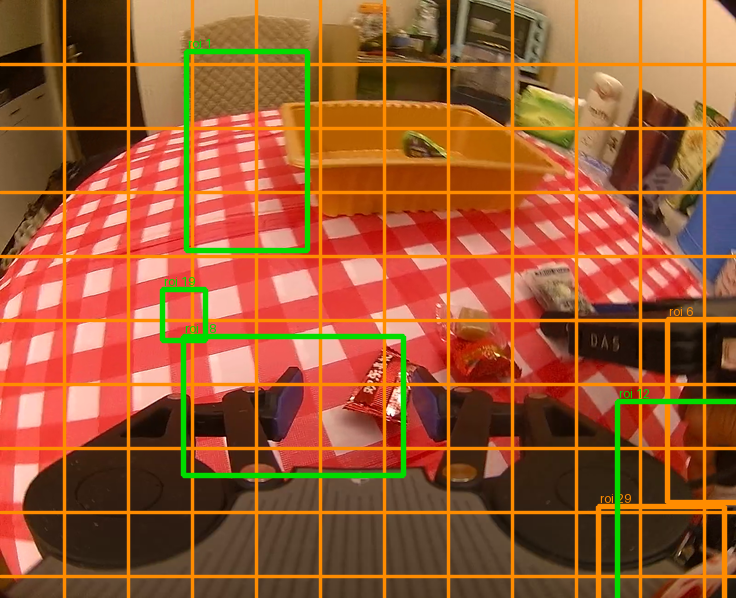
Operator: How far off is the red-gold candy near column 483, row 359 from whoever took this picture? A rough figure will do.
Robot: 19 cm.
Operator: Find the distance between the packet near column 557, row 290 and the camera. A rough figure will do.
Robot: 23 cm.
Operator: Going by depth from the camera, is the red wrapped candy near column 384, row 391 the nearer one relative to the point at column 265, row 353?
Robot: Yes.
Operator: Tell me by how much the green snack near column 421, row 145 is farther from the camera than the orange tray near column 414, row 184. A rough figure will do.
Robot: 8 cm.
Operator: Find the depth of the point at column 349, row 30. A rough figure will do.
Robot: 83 cm.
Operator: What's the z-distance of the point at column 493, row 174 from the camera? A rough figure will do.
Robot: 29 cm.
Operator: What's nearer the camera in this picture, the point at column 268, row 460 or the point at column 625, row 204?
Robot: The point at column 268, row 460.
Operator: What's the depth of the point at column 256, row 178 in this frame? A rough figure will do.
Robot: 35 cm.
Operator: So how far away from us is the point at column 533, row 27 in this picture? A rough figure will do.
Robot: 96 cm.
